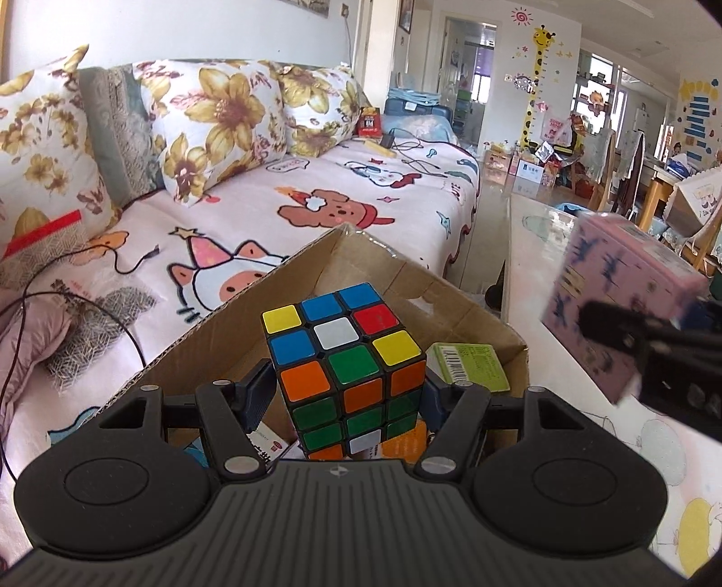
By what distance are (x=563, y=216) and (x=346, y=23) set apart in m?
1.590

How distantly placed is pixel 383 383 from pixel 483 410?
33 millimetres

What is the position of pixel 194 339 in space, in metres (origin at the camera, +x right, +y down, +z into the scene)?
(-0.078, 0.028, 0.163)

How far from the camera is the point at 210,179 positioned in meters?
0.693

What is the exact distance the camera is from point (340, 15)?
1381 millimetres

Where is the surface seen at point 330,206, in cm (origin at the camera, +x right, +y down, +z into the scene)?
(-2.9, -19.1, 79.5)

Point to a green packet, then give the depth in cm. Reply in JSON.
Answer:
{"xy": [469, 366], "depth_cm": 22.9}

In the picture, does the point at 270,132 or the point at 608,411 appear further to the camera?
the point at 270,132

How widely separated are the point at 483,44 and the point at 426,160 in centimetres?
369.3

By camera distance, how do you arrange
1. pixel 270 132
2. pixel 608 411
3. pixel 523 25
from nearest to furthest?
1. pixel 608 411
2. pixel 270 132
3. pixel 523 25

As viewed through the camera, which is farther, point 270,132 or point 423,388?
point 270,132

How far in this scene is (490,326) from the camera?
0.264 m

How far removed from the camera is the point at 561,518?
1.50 inches

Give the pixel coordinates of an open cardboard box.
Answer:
(451, 294)

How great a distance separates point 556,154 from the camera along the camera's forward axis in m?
2.967

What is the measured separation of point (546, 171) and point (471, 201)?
2.788 meters

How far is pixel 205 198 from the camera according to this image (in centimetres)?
69.3

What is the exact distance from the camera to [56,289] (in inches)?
14.35

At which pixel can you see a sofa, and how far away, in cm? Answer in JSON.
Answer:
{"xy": [315, 193], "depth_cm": 84.5}

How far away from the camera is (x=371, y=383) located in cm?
10.0
